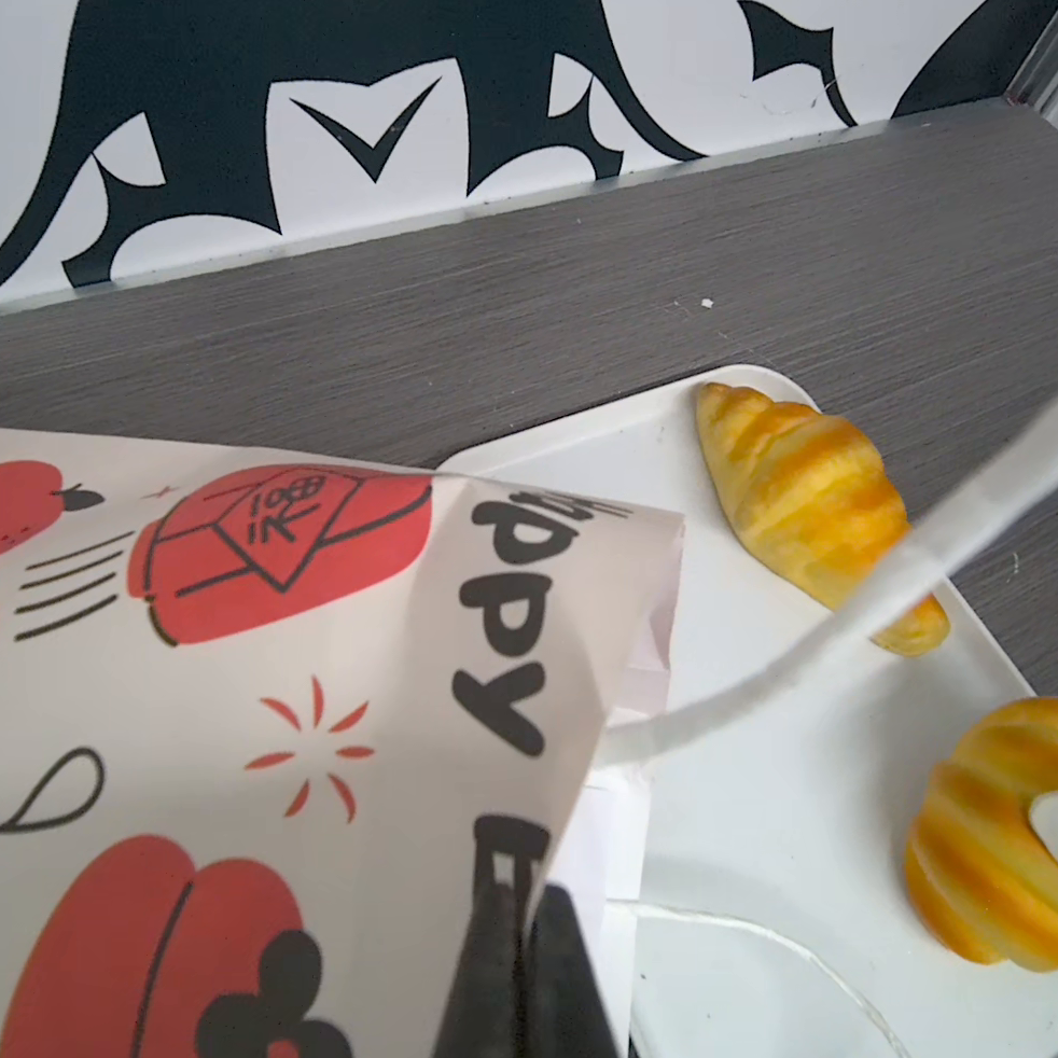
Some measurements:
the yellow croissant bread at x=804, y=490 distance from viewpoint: 31.4 cm
